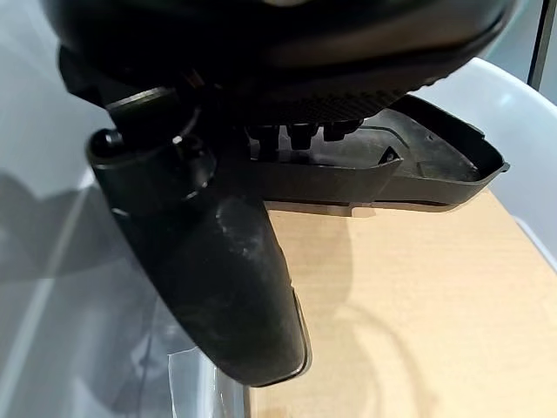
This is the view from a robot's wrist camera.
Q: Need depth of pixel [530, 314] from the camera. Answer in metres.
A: 0.163 m.
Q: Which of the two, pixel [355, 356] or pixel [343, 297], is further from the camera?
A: Pixel [343, 297].
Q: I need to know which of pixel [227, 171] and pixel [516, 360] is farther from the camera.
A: Pixel [516, 360].
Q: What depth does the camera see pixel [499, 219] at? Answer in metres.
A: 0.215 m.
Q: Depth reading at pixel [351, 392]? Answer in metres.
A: 0.118 m.
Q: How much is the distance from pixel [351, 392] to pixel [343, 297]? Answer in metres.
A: 0.047 m.
